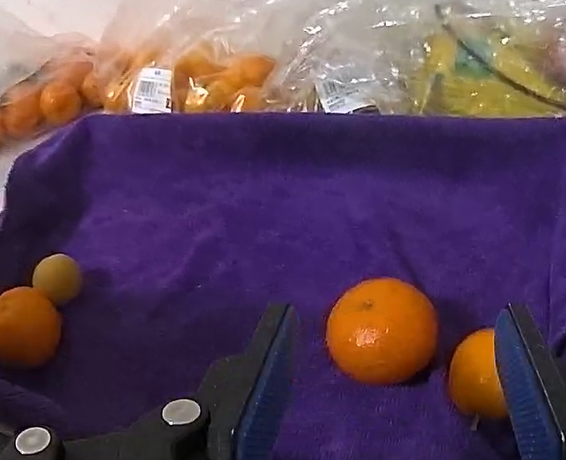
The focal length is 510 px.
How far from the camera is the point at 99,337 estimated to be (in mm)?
240

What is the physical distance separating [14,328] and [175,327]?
0.259 ft

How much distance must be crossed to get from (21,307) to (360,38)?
252mm

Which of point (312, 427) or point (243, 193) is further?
point (243, 193)

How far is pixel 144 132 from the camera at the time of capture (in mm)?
331

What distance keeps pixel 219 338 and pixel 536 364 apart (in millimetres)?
163

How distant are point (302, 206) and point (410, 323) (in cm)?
11.9

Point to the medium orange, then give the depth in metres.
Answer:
(382, 331), 0.180 metres

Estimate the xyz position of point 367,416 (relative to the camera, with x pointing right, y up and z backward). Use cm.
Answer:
(2.9, -7.1, -18.4)

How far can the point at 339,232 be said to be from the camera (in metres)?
0.26

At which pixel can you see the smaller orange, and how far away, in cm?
(478, 374), 16.2 cm

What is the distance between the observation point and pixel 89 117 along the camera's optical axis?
1.139 feet

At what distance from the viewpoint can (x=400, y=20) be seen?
300mm

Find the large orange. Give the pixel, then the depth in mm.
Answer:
(23, 327), 216 mm

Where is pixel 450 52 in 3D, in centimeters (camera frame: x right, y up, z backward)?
(10.0, 11.0, -29.0)

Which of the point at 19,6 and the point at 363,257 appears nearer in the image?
the point at 363,257

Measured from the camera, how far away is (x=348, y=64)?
314mm

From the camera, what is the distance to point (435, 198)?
26.5 cm

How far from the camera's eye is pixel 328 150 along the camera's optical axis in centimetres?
29.2
